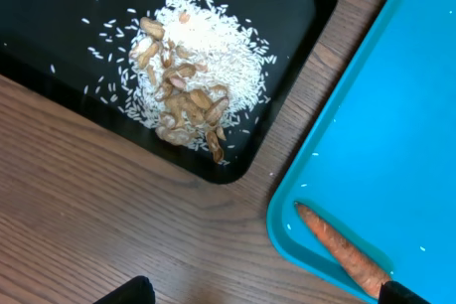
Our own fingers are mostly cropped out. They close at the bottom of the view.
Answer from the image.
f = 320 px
* **jaw tips to the black tray near (38, 50) forward along the gripper's axis (millimetres):** 221
* **fingertips → the carrot near (347, 255) (millimetres):** 216
* **the teal tray near (445, 149) lateral offset from jaws (millimetres):** right 166
* **the black tray near (38, 50) left/right of gripper:** left
* **the teal tray near (445, 149) depth (millimetres):** 298
